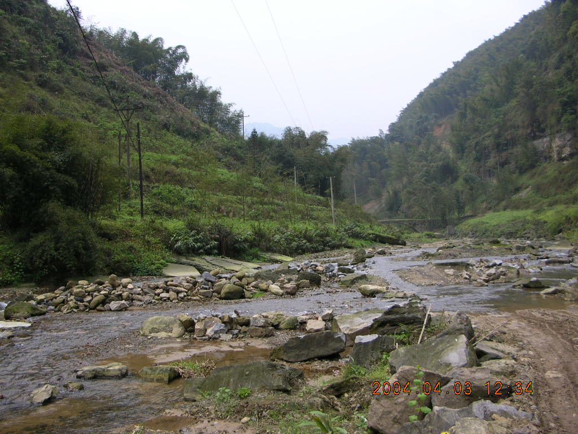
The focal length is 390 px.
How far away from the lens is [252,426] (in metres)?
3.74

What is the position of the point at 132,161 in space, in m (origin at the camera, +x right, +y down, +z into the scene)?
(-12.57, -4.42, 31.19)

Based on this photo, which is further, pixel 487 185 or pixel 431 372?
pixel 487 185

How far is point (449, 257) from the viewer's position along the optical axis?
72.8 feet

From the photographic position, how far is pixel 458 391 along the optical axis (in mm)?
3426

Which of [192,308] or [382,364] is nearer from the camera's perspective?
[382,364]

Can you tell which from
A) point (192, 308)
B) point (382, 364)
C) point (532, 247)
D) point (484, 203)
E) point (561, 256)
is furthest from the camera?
point (484, 203)

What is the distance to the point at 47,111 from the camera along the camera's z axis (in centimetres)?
3195

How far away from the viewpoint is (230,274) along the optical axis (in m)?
15.1

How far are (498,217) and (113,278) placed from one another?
50903 mm

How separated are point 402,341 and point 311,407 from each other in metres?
2.40

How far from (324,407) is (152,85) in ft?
197

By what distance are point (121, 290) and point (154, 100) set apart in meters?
44.3

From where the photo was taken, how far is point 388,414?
10.9 feet

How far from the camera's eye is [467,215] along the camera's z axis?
63.6 m

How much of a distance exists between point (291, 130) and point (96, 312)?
5449cm

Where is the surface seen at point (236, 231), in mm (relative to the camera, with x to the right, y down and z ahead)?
(-3009, 821, 22156)

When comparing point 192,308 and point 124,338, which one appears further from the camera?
point 192,308

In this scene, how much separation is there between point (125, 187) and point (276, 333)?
1495cm

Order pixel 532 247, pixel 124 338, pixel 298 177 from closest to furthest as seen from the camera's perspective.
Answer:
pixel 124 338 → pixel 532 247 → pixel 298 177

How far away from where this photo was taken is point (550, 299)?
31.5 feet

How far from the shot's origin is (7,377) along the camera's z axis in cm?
531

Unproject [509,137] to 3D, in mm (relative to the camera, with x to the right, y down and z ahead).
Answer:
(37850, -13583, 66562)
